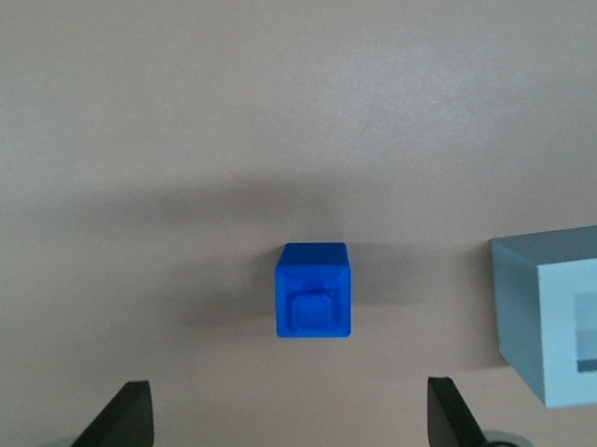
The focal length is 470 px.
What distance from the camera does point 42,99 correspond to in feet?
1.117

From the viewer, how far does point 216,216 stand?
34.8 cm

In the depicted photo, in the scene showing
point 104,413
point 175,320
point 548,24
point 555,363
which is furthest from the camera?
point 175,320

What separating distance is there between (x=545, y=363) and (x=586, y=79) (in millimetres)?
200

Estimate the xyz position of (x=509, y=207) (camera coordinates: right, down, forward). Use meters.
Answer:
(0.155, -0.012, 0.334)

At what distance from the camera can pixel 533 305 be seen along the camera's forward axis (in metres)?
0.274

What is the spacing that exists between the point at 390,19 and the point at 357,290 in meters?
0.196

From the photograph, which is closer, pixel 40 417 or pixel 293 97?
pixel 293 97

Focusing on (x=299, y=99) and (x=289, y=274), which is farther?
(x=299, y=99)

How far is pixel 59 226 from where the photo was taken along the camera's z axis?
14.01 inches

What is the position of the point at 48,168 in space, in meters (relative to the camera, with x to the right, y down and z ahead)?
(-0.183, -0.041, 0.349)

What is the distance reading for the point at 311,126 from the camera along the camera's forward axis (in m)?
0.333

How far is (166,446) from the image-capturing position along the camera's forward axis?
381 millimetres

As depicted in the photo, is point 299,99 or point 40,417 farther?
point 40,417

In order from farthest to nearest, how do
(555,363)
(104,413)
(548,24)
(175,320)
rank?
(175,320) > (548,24) > (555,363) > (104,413)

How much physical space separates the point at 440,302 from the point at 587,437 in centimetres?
16.7

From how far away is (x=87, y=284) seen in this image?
0.362 m

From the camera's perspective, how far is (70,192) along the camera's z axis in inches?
13.82

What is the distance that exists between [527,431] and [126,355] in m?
0.323

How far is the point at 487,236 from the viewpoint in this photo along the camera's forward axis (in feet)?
1.110

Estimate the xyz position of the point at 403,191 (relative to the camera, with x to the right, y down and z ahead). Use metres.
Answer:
(0.076, -0.023, 0.337)

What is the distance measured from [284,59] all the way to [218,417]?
10.98 inches

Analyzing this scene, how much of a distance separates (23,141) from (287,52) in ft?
0.664
